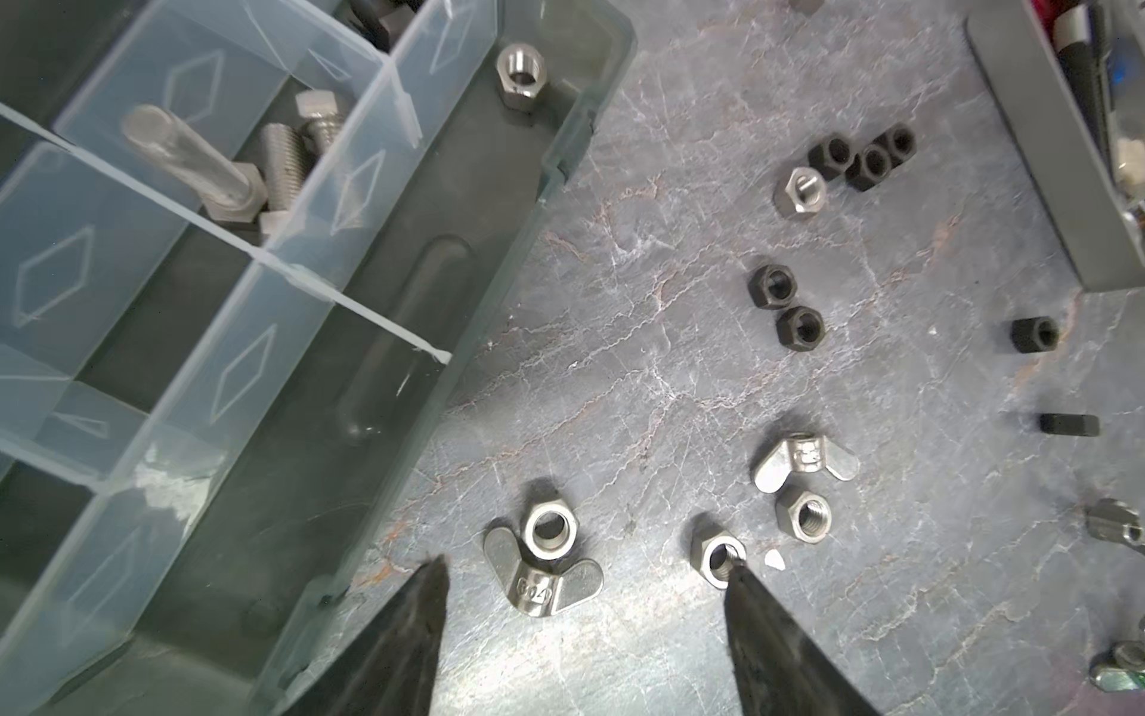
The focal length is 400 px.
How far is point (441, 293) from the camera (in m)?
0.186
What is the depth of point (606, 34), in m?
0.170
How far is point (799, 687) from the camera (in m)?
0.062
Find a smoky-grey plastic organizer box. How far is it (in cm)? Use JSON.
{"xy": [197, 505], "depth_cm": 15.3}
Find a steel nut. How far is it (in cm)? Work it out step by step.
Pixel: (801, 192)
Edge pixels: (774, 193), (826, 193)
Apparent size = 826 - 774 = 52 px
True size ≈ 2.9 cm
Depth = focal length × true size / apparent size = 400 × 2.9 / 52 = 22.3 cm
